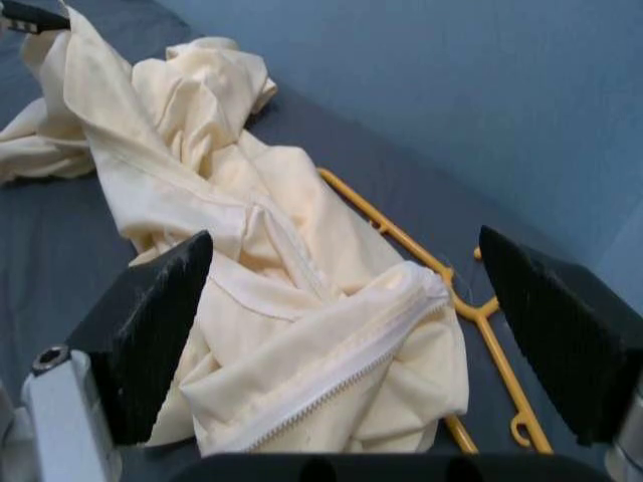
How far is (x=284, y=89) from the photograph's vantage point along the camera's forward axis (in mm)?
668

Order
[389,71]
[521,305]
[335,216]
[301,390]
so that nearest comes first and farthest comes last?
[521,305] < [301,390] < [335,216] < [389,71]

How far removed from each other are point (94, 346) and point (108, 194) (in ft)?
0.989

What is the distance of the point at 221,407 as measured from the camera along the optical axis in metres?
0.218

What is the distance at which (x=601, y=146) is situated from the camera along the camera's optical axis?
1.535 feet

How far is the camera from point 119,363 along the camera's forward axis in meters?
0.068

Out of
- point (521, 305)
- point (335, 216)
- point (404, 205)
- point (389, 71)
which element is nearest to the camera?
point (521, 305)

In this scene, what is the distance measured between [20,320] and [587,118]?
706 millimetres

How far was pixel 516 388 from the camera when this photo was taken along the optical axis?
12.46 inches

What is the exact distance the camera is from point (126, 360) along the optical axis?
7.0 cm

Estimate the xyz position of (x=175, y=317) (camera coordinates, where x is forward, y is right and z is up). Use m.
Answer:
(0.091, -0.040, -0.016)

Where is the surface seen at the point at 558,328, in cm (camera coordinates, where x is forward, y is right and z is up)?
(8.4, 6.2, -1.7)

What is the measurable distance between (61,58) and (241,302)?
30.5 cm

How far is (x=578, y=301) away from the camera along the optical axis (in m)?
0.077

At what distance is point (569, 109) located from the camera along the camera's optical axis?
1.556ft

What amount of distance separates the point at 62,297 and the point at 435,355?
34.9 cm

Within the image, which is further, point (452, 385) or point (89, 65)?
point (89, 65)

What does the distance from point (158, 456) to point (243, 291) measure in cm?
11.7

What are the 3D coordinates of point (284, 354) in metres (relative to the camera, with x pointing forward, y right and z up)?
(0.230, -0.024, -0.060)

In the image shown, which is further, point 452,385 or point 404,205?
point 404,205

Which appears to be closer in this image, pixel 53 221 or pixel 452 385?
pixel 452 385

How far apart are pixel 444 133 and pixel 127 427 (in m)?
0.606

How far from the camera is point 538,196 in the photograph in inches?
21.07
